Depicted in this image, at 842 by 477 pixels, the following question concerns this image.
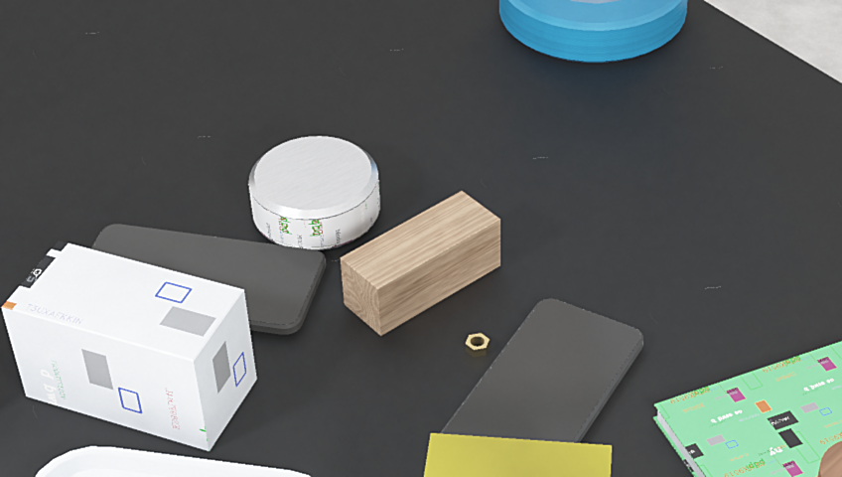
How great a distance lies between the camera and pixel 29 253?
1.076 m

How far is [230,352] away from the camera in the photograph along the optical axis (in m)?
0.937

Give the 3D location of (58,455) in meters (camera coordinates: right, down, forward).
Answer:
(-0.209, 0.125, 0.943)

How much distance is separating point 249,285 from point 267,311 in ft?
0.089

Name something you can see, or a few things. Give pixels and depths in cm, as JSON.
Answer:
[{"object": "phone", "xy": [549, 377], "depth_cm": 96.5}, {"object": "box", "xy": [132, 344], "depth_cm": 90.4}]

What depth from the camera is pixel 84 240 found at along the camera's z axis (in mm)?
1084

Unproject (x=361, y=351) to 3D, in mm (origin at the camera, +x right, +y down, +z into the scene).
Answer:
(-36, 69, 998)

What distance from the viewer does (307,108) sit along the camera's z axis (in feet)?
3.891

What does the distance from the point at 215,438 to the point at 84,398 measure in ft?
0.267

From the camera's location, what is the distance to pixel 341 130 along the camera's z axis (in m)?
1.165

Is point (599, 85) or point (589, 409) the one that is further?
point (599, 85)

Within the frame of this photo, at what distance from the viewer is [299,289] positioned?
3.377 ft

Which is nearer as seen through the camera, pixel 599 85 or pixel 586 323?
pixel 586 323

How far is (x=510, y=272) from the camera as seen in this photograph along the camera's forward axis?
104.7 centimetres

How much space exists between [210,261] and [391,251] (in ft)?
0.413

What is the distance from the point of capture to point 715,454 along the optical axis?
911 millimetres

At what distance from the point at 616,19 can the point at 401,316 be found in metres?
0.319

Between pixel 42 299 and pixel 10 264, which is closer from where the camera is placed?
pixel 42 299
